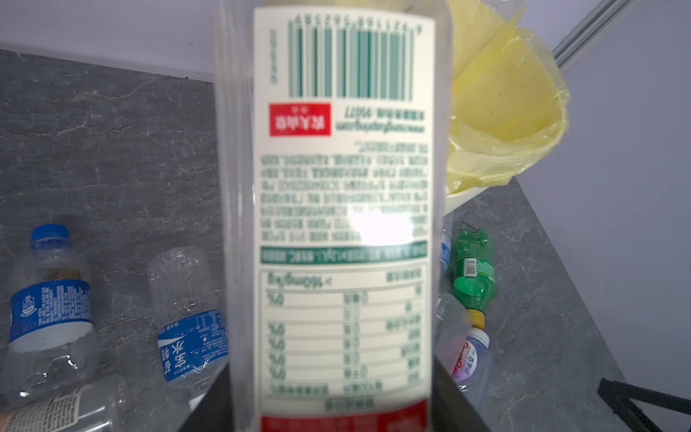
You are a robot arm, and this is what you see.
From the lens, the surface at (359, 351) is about 0.066 metres away.
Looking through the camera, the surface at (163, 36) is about 0.459 metres away.
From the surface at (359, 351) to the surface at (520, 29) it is 0.371 metres.
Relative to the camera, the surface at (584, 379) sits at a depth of 0.532 metres.
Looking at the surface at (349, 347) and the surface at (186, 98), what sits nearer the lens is the surface at (349, 347).
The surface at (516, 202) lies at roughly 0.705 metres from the camera.
